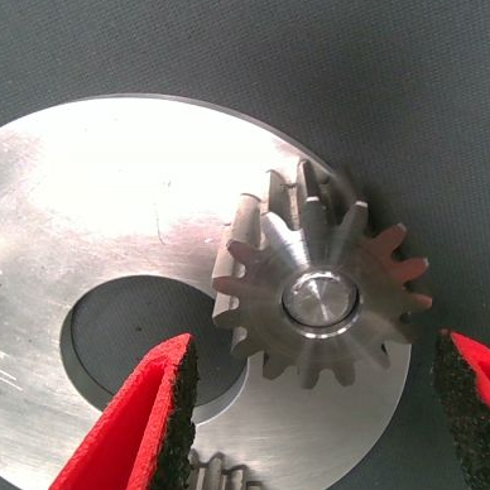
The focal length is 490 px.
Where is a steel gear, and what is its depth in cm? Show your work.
Pixel: (313, 296)
Edges: (230, 227), (398, 341)
Size in the image = √((398 − 230)² + (341 − 227)²) = 203 px
Physical size ≈ 3.9 cm
Distance = focal length × physical size ÷ size in the image = 490 × 3.9 ÷ 203 = 9.4 cm
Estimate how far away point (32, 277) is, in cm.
12.3
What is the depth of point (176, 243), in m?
0.120
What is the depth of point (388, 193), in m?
0.120
